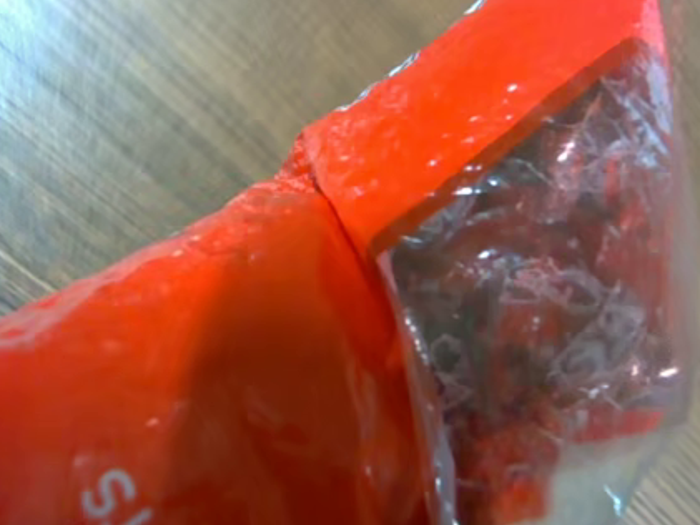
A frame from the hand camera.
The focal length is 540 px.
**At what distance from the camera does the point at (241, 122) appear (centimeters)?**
12.3 centimeters, roughly.

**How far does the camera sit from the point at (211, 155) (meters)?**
0.122 meters, roughly.

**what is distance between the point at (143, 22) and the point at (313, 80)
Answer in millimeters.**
Straight line: 39 millimeters.

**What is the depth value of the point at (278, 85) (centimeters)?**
That's 12.6 centimeters.

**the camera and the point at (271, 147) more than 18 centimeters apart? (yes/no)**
No

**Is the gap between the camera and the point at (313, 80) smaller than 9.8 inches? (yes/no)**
Yes

